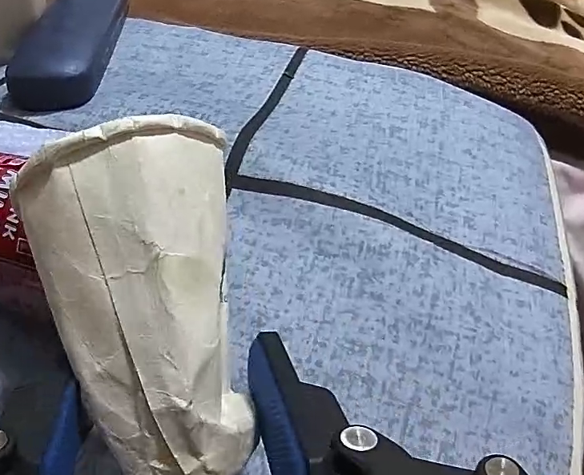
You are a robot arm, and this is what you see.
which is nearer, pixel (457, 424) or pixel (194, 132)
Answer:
Pixel (194, 132) is the nearer one.
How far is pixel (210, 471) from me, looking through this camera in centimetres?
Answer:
Approximately 9.3 cm.
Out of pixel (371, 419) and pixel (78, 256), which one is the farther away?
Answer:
My answer is pixel (371, 419).
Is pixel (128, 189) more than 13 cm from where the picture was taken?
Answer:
No
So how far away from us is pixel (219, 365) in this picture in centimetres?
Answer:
Estimated at 9.8 cm.
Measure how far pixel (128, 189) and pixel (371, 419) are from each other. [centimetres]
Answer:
~9.9 cm
